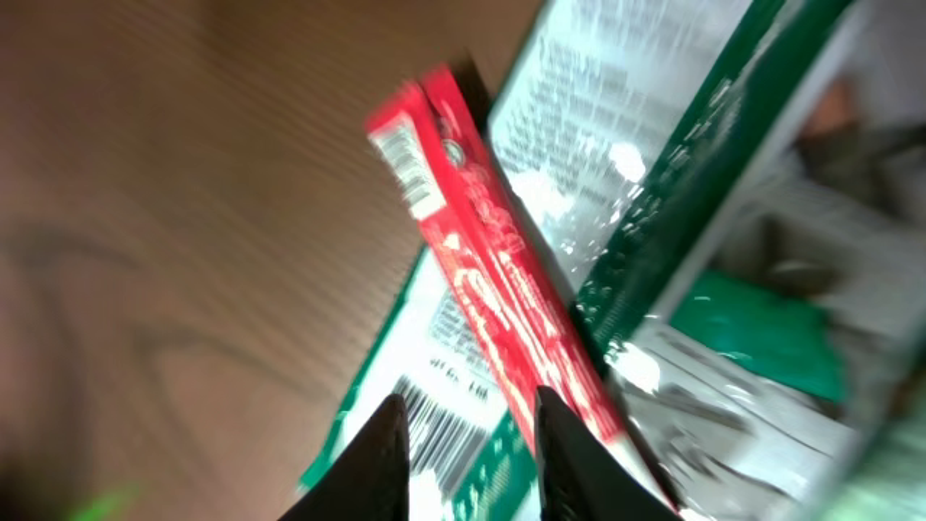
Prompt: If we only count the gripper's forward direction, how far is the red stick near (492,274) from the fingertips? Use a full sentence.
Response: Moving straight along its axis, the tool tip reaches the level of the red stick near (492,274) after 53 millimeters.

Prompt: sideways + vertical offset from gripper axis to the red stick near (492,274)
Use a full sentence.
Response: In the wrist camera view, aligning the jaws with the red stick near (492,274) takes a move of 10 millimeters to the right and 9 millimeters up.

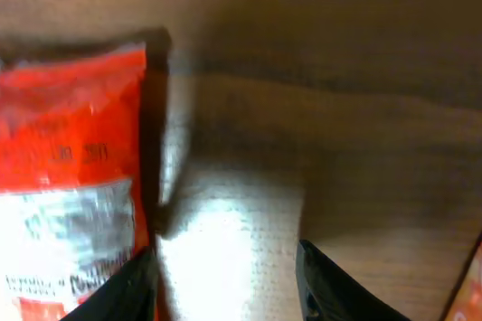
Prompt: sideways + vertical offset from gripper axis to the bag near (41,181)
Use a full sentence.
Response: In the wrist camera view, aligning the jaws with the bag near (41,181) takes a move of 40 millimeters to the left and 40 millimeters up.

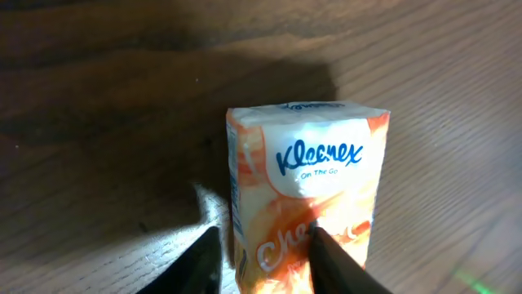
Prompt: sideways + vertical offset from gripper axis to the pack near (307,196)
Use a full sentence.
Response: In the wrist camera view, aligning the jaws with the pack near (307,196) takes a move of 14 millimeters to the right and 23 millimeters up.

